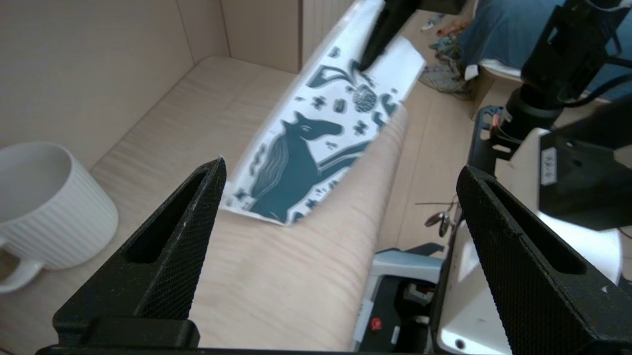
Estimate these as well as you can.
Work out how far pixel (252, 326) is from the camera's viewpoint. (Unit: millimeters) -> approximately 299 millimeters
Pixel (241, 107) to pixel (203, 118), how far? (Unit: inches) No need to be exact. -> approximately 2 inches
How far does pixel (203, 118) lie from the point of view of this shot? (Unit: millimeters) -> approximately 462 millimeters
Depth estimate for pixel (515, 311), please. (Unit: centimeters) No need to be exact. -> approximately 9 centimeters
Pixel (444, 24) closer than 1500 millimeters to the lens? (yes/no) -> no
